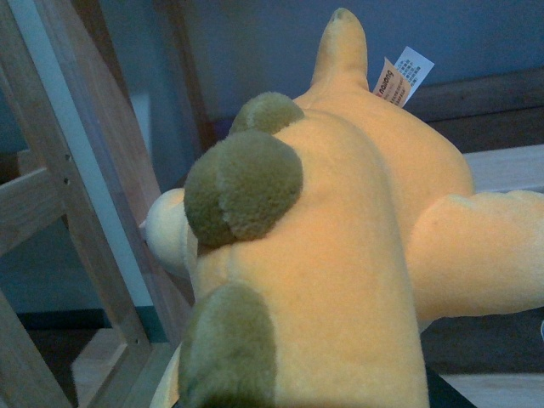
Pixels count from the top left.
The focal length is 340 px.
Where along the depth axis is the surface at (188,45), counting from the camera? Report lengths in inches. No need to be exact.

22

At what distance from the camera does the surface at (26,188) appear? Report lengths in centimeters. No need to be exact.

55

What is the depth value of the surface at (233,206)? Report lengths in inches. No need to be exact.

2

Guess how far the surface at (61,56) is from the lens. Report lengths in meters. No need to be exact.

0.29

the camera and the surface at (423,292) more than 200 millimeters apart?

No

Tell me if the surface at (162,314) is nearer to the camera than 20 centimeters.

No

